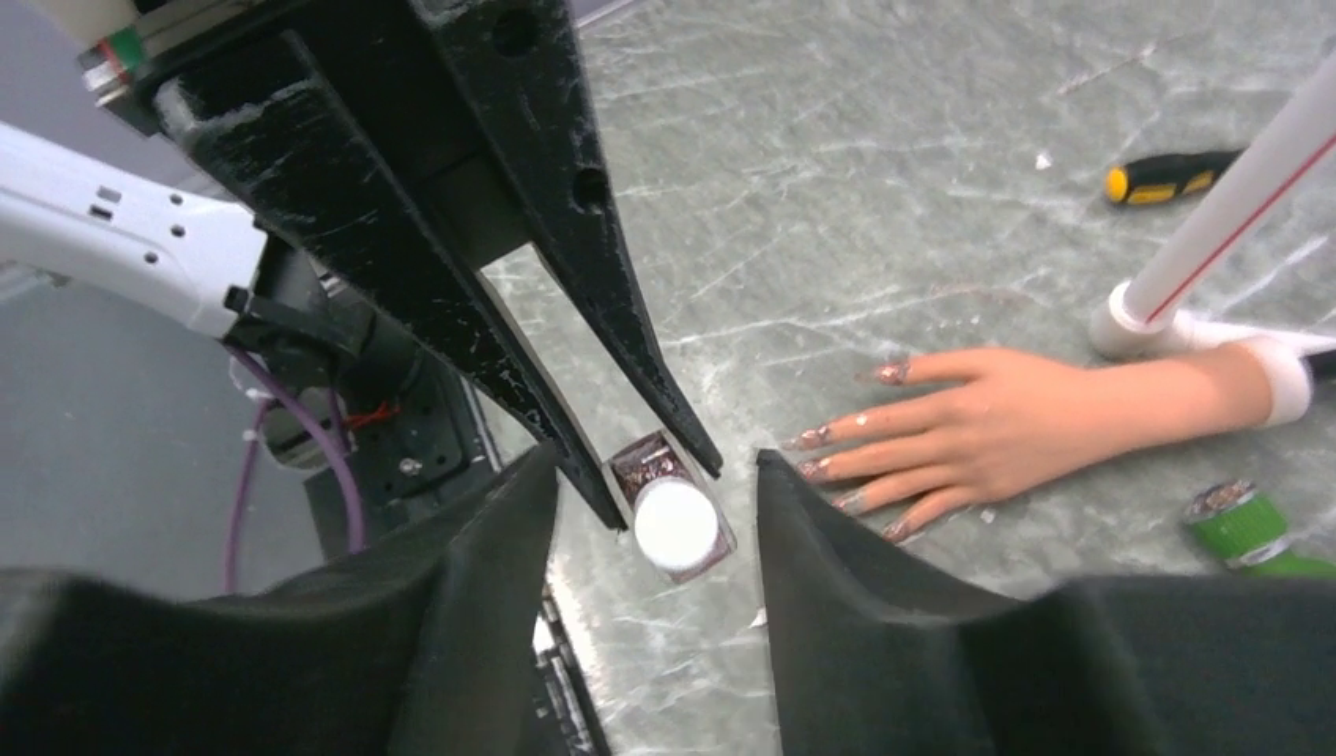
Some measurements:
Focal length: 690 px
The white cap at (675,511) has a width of 1.6 cm.
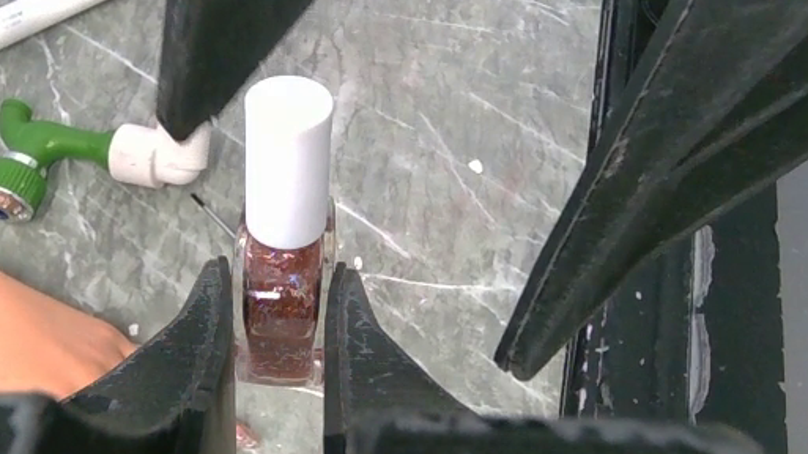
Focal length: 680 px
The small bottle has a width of 1.8 cm.
